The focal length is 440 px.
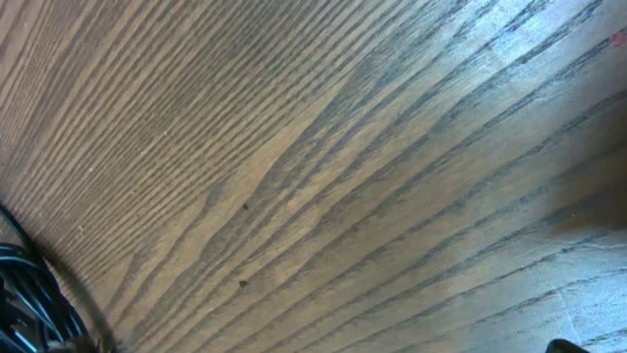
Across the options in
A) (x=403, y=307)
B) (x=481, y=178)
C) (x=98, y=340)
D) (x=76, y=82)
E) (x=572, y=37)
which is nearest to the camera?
(x=572, y=37)

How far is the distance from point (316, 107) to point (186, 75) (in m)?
0.057

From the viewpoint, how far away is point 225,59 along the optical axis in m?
0.158

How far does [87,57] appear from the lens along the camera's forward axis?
0.197 metres

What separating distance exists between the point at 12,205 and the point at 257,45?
0.726ft

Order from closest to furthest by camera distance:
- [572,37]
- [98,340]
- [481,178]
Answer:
[572,37], [481,178], [98,340]

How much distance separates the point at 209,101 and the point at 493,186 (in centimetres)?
10.5

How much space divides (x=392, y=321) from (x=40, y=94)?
202mm

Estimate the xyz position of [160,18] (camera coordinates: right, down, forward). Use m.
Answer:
(-0.056, -0.059, 0.168)

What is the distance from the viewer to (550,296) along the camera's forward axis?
0.123 metres

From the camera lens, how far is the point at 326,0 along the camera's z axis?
132 millimetres

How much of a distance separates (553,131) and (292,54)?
0.263ft

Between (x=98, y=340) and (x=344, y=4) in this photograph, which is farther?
(x=98, y=340)

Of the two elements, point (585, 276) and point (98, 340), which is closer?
point (585, 276)

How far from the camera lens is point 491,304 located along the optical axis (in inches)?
5.23

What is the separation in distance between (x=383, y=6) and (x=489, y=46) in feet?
0.103

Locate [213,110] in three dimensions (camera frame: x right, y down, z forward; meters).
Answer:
(-0.037, -0.025, 0.168)

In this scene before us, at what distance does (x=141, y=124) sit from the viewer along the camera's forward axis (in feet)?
0.630

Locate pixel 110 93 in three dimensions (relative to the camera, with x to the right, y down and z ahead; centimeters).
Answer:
(-8.8, -3.6, 19.6)

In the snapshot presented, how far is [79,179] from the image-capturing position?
0.230 m

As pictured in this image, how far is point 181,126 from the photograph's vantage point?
18.0 centimetres

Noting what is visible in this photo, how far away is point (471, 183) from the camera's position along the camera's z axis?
0.125 m

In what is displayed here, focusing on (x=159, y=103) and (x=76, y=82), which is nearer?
(x=159, y=103)
